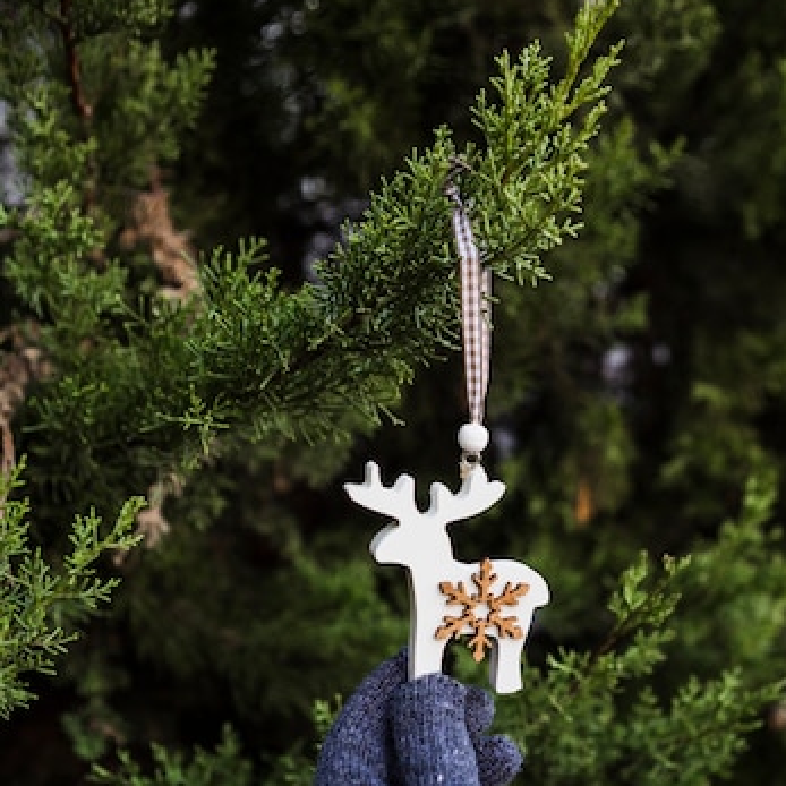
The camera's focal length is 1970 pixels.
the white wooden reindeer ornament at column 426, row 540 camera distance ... 92.7 cm
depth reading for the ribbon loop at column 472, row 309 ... 89.1 cm
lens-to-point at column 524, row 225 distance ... 88.5 cm
